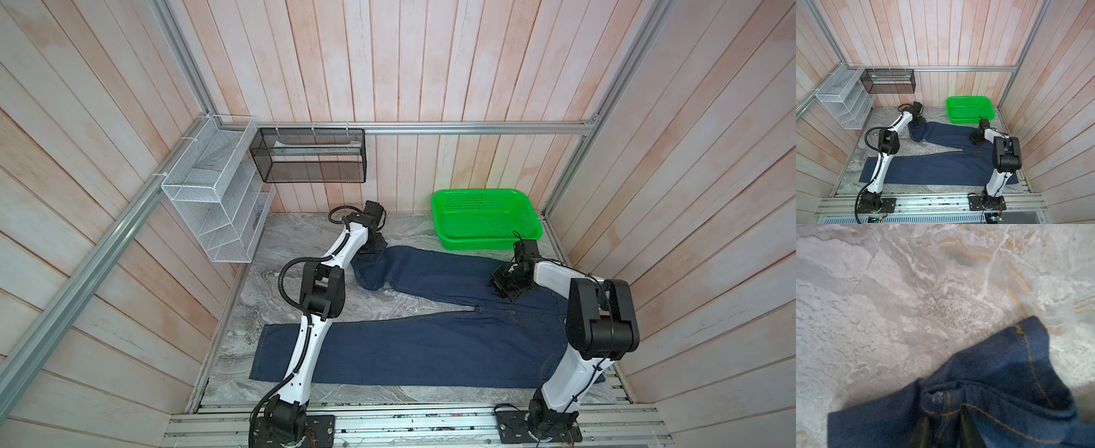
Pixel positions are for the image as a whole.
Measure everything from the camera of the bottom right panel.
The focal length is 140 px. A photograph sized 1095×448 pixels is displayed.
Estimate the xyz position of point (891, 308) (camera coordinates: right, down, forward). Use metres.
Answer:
(-0.036, -0.017, 0.092)

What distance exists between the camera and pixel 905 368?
0.313ft

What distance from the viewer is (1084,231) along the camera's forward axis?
8.7 cm

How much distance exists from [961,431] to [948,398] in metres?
0.018

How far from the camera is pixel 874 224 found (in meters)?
0.088

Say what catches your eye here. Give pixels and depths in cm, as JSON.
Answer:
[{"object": "hem", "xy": [1014, 401], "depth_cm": 8.9}]

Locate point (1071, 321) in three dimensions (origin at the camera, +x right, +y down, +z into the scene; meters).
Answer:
(0.082, -0.009, 0.092)

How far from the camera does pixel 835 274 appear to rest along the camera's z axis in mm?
90

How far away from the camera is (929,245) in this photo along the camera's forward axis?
88 millimetres

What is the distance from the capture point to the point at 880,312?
3.63 inches

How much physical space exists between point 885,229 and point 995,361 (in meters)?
0.104

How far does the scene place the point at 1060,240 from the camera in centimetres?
8.8

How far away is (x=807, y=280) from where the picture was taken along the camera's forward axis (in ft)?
0.298

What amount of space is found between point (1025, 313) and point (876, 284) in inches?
3.89
